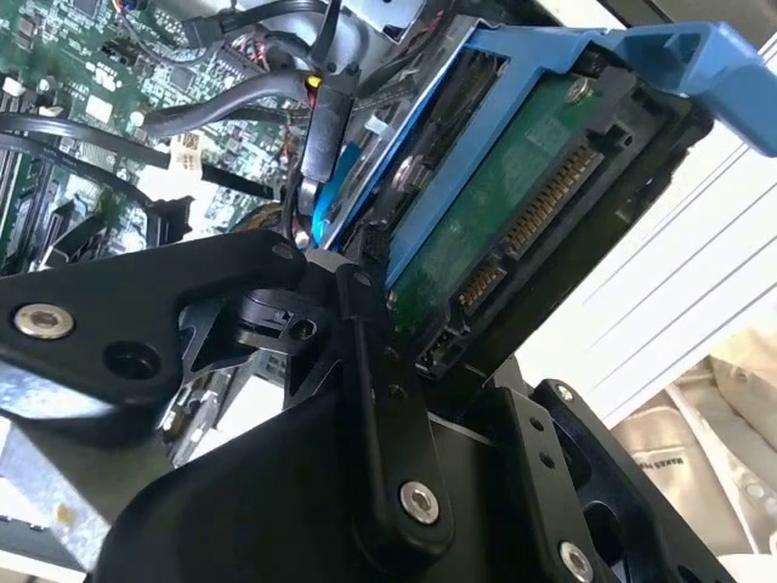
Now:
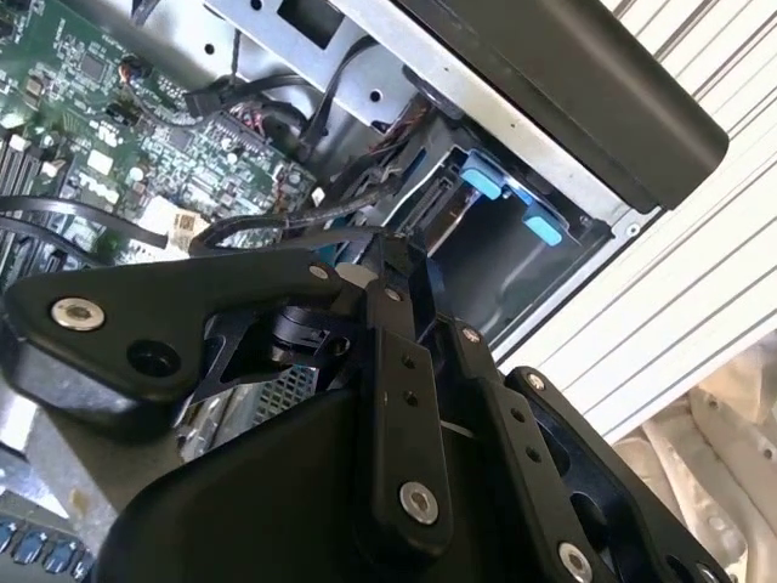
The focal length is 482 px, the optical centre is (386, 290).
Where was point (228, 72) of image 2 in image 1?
[228, 5]
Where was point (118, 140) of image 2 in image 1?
[116, 83]
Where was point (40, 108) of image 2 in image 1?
[34, 50]
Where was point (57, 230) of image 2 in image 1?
[58, 185]
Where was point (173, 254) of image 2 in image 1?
[175, 175]
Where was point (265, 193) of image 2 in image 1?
[272, 137]
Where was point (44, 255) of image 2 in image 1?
[46, 214]
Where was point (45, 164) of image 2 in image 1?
[41, 109]
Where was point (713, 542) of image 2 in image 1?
[753, 510]
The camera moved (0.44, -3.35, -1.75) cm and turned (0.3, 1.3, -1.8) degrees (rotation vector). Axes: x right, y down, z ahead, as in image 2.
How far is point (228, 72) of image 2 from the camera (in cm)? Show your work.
Same point in image 1: (228, 5)
Lens distortion: small
Without the rotation = (228, 5) rotated by (-0.3, -1.3, 1.8) degrees = (225, 1)
Disparity in y = 1 - 72 = -71 px
Pixels from centre = 1 - 290 = -289 px
Depth = (focal length * move down - pixels from centre * move ahead) / disparity = (482 * (-3.35) - (-289) * (-1.75)) / (-71) = (-1614.7 - 505.75) / (-71) = -2120.45 / (-71) = 29.9 cm
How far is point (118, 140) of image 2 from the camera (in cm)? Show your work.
Same point in image 1: (116, 83)
Lens distortion: small
Without the rotation = (116, 83) rotated by (-0.3, -1.3, 1.8) degrees = (109, 75)
Disparity in y = 75 - 140 = -65 px
Pixels from centre = 75 - 290 = -215 px
Depth = (focal length * move down - pixels from centre * move ahead) / disparity = (482 * (-3.35) - (-215) * (-1.75)) / (-65) = (-1614.7 - 376.25) / (-65) = -1990.95 / (-65) = 30.6 cm
